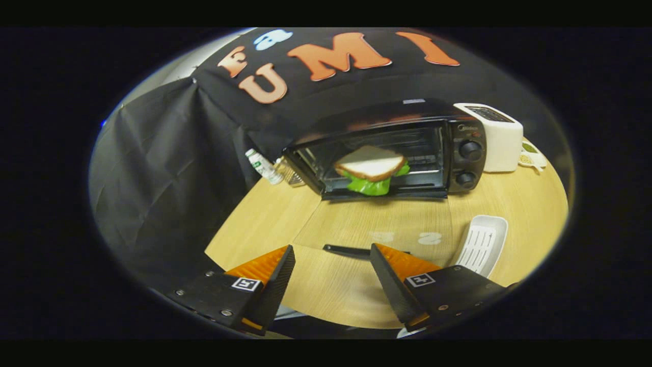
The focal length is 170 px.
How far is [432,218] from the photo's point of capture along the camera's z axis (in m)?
0.270

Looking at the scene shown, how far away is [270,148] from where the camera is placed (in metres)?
1.156

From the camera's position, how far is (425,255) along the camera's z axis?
225 millimetres

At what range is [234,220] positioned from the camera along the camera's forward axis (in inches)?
23.45

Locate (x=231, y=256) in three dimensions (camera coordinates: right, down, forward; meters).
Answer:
(-0.334, 0.257, 0.450)

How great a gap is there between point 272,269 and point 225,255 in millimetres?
545

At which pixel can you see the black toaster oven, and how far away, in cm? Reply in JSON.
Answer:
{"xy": [459, 127], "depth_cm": 15.8}

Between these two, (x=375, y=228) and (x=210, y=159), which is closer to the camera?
(x=375, y=228)

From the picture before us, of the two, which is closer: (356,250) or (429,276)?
(429,276)

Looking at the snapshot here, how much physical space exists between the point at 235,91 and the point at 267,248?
1.067 meters

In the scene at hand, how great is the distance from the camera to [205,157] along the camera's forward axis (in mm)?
849

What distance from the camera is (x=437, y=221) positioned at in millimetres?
260

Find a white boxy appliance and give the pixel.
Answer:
(501, 137)

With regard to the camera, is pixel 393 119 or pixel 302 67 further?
pixel 302 67

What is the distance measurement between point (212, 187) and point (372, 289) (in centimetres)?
110.8

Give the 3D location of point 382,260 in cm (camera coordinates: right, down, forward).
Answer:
(3.9, 5.9, 10.9)

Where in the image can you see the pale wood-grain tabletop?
(509,203)

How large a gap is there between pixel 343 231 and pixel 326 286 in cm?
14.0

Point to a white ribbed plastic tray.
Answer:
(483, 245)

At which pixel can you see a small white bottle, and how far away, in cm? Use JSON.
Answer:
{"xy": [263, 165], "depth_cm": 60.6}

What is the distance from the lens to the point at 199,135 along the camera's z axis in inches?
30.87

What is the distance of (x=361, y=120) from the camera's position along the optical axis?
294 mm
